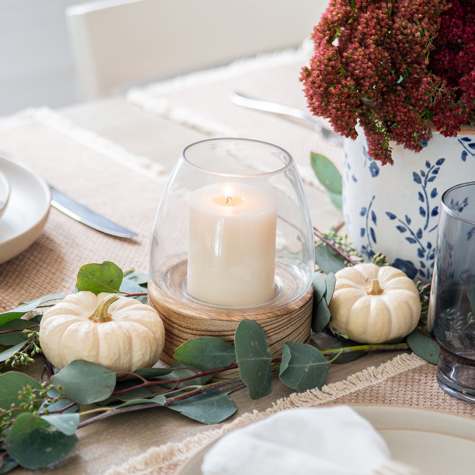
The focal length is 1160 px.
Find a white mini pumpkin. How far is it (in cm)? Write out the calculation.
Location: (102, 332)
Endpoints: (40, 327), (164, 335)
Apparent span = √((164 − 40)² + (335 − 327)²) = 124 px
Real span ≈ 9.4 cm
Distance from the camera = focal length × real span / apparent span = 1160 × 9.4 / 124 = 87.9 cm
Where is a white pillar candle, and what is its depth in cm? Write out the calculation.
Location: (231, 244)
Endpoints: (231, 185), (231, 306)
Apparent span = 306 − 185 = 121 px
Real span ≈ 9.4 cm
Distance from the camera = focal length × real span / apparent span = 1160 × 9.4 / 121 = 90.1 cm
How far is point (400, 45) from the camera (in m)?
0.930
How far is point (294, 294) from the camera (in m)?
0.947
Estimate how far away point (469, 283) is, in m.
0.872
